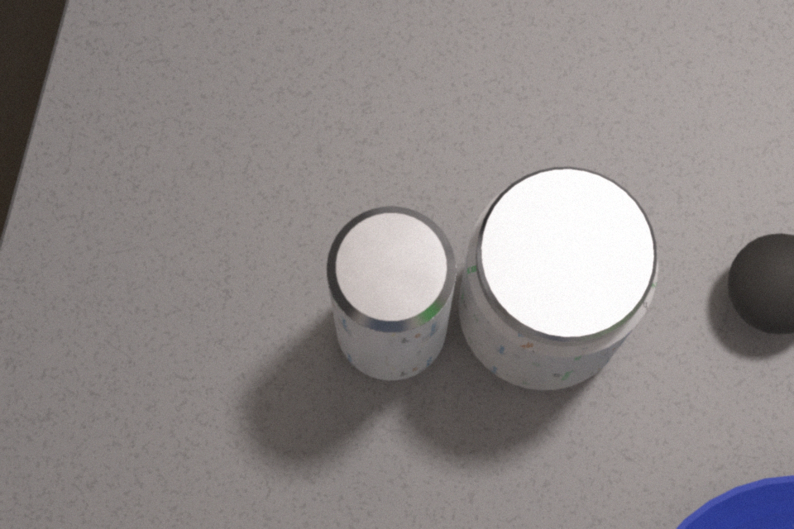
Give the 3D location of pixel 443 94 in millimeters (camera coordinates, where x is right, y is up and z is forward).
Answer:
(23, 85, 832)

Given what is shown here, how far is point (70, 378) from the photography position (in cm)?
79.9

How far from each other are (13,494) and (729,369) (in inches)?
13.66

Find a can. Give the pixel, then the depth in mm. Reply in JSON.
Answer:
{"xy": [391, 291], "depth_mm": 673}

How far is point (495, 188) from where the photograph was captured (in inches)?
32.33

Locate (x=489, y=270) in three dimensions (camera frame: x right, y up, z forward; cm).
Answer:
(3.8, -0.3, 68.9)

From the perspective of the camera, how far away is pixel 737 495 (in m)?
0.76

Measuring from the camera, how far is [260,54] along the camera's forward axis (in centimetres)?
83.6

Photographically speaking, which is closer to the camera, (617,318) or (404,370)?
(617,318)

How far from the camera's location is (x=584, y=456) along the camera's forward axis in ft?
2.60

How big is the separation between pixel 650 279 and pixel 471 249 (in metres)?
0.08

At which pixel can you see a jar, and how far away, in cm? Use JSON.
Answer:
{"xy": [557, 277], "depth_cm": 68.9}

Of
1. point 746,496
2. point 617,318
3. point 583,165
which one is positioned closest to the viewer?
point 617,318

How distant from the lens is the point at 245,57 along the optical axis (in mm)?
836

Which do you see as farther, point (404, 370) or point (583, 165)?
point (583, 165)

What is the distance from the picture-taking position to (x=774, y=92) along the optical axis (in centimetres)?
83.3

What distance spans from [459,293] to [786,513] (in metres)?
0.19

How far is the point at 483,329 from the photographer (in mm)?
729

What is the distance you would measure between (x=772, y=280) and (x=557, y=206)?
130 millimetres
